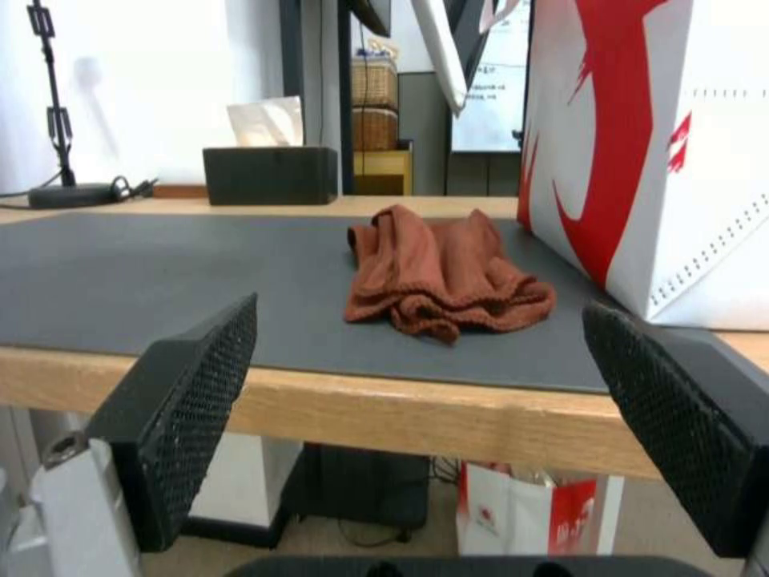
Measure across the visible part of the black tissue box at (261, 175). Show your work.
Real span ≈ 24.3 cm
Edge pixels: (206, 175), (336, 175)
Span in the image = 336 - 206 = 130 px
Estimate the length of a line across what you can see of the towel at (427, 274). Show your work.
Real span ≈ 12.6 cm
Edge pixels: (358, 270), (536, 281)
Span in the image = sqrt((536 - 358)^2 + (281 - 270)^2) = 178 px
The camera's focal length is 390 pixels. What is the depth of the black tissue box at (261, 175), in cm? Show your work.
Distance from the camera = focal length * real span / span in the image = 390 * 24.3 / 130 = 72.9 cm
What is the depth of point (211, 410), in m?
0.09
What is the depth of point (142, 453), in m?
0.07
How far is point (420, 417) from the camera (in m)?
0.18
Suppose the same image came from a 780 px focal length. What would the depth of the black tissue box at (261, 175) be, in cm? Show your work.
Distance from the camera = focal length * real span / span in the image = 780 * 24.3 / 130 = 145.8 cm
